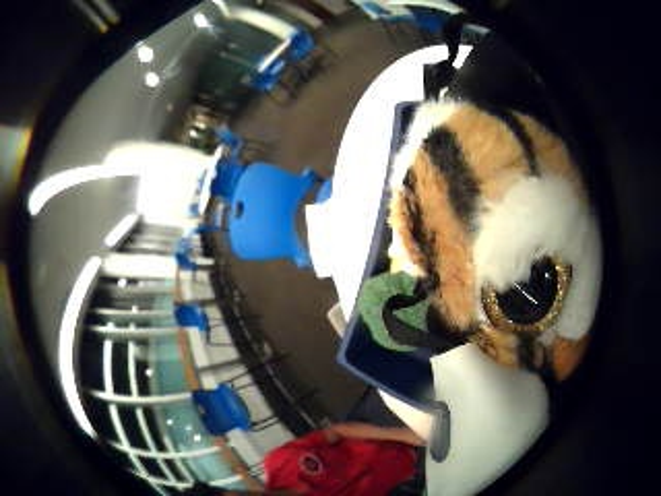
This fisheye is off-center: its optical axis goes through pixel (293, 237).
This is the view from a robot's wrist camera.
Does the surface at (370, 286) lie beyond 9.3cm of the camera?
yep
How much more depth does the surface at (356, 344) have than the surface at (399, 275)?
4.2cm
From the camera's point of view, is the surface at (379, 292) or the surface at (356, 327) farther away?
the surface at (356, 327)
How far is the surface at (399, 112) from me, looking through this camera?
17.8cm
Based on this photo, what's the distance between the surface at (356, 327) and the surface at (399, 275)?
9.8cm
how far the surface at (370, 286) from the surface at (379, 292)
1.3cm
